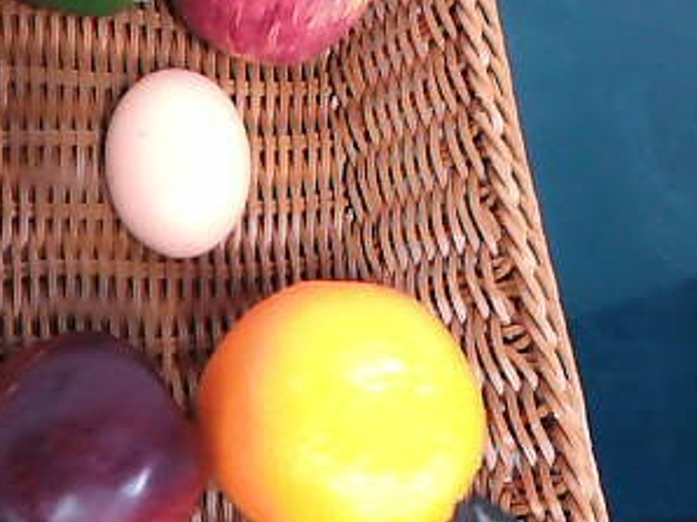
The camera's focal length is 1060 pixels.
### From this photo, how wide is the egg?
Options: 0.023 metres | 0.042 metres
0.042 metres

